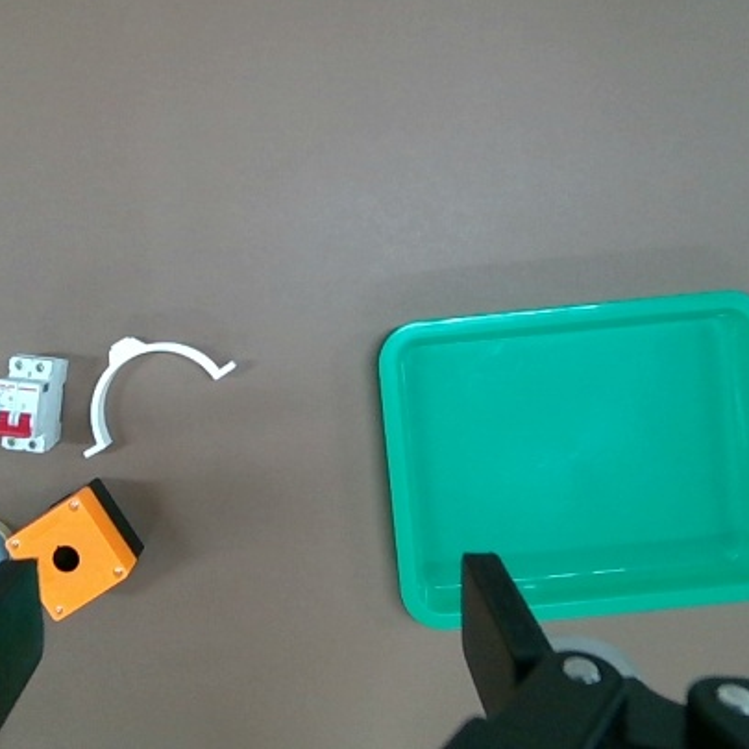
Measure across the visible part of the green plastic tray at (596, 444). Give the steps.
Actual size ≈ 26.3 cm
Edge pixels: (570, 308), (600, 613)
Size in pixels = √((600 − 570)² + (613 − 308)²) = 306 px
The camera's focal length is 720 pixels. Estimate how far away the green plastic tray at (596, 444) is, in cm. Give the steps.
Depth = focal length × actual size ÷ size in pixels = 720 × 26.3 ÷ 306 = 61.9 cm
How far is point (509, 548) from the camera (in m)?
0.62
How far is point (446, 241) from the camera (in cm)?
62.2
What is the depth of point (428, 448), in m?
0.62
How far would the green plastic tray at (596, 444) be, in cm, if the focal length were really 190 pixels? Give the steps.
Depth = focal length × actual size ÷ size in pixels = 190 × 26.3 ÷ 306 = 16.3 cm
